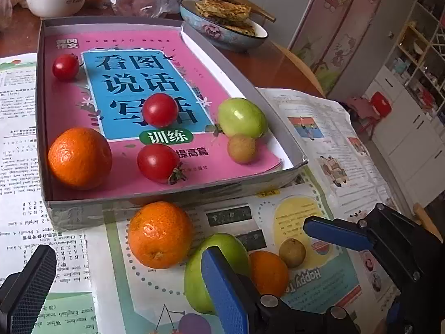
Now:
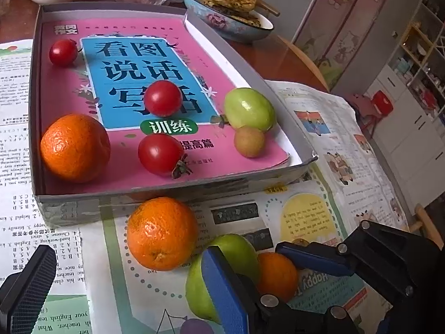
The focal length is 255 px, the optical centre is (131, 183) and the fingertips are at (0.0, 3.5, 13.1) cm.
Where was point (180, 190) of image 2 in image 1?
[176, 195]
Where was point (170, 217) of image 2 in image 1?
[166, 219]
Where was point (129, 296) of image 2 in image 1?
[130, 293]
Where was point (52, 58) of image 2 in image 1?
[55, 73]
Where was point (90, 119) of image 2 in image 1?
[93, 132]
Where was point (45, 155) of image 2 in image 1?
[53, 165]
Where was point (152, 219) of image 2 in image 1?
[150, 221]
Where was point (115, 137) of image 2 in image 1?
[116, 147]
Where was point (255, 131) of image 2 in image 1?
[247, 139]
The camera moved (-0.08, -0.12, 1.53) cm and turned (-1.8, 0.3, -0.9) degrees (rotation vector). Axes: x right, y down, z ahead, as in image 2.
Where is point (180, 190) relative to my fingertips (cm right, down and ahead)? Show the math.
Same point in image 1: (176, 195)
Lens distortion: small
With the camera's turn undone = (176, 195) rotated by (1.8, -0.3, 0.9) degrees = (174, 188)
Parallax in x = 174 - 180 = -6 px, too small to triangulate
Depth by eye: about 14.5 cm
Right of the camera = (x - centre x) * depth / focal length = (180 - 131) * 14.5 / 255 = 2.8 cm
Down from the camera = (y - centre y) * depth / focal length = (190 - 183) * 14.5 / 255 = 0.4 cm
Offset = (right, down, depth) - fingertips = (2.8, 0.4, 14.5) - (0.0, 3.5, 13.1) = (2.8, -3.1, 1.4) cm
Between the fingers? no
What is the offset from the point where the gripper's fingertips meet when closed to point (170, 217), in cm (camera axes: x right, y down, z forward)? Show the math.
Same point in image 1: (166, 219)
Lens distortion: small
With the camera's turn undone = (166, 219) rotated by (1.8, -0.3, 0.9) degrees = (164, 211)
Parallax in x = 164 - 170 = -6 px, too small to triangulate
Depth by eye: about 13.0 cm
Right of the camera = (x - centre x) * depth / focal length = (170 - 131) * 13.0 / 255 = 2.0 cm
Down from the camera = (y - centre y) * depth / focal length = (217 - 183) * 13.0 / 255 = 1.7 cm
Offset = (right, down, depth) - fingertips = (2.0, 1.7, 13.0) - (0.0, 3.5, 13.1) = (2.0, -1.8, -0.1) cm
Between the fingers? maybe
